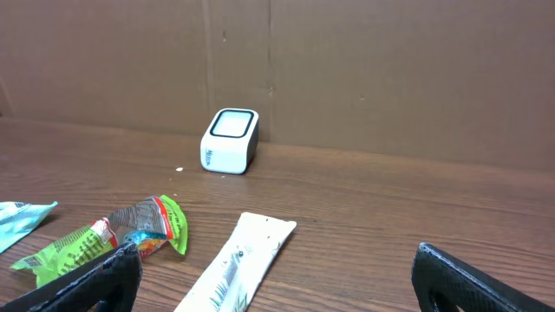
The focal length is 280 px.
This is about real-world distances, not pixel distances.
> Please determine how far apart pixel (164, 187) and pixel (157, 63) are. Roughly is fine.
33 centimetres
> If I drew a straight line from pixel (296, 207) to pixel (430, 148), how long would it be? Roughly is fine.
34 centimetres
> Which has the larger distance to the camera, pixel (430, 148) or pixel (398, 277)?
pixel (430, 148)
